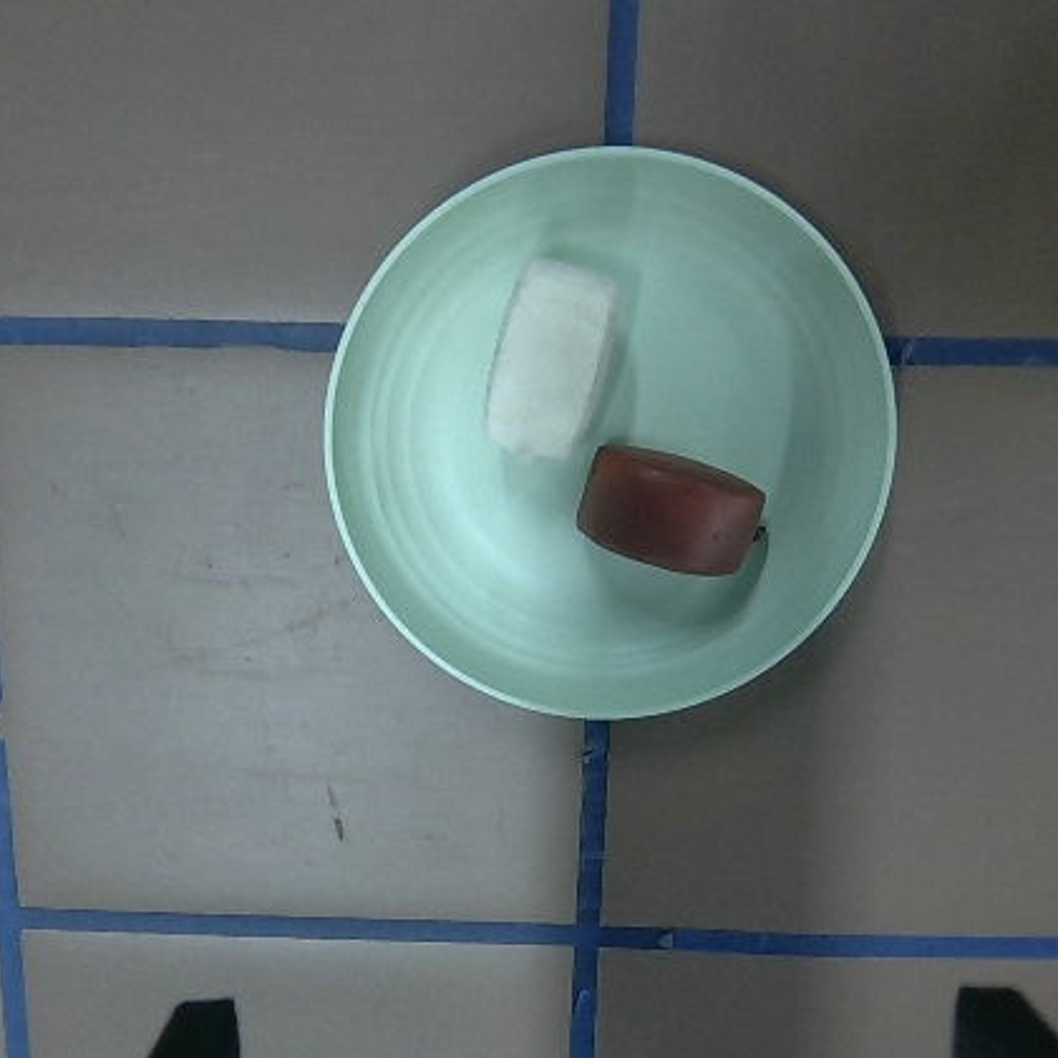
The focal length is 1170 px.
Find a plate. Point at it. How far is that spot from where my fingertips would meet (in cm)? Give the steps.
Where the fingertips would meet: pixel (588, 1028), depth ≈ 16.0 cm
Plate: pixel (751, 364), depth ≈ 42.1 cm
Forward = object depth - fingertip depth = 42.1 - 16.0 = 26.1 cm
Right of the fingertips ≈ 7.9 cm
Down from the fingertips ≈ -14.6 cm
Straight-line distance = √(forward² + right² + down²) = √(26.1² + 7.9² + (-14.6)²) = 30.9 cm
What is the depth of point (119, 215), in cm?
41.8
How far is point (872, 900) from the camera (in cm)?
47.6
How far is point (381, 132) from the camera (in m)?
0.410
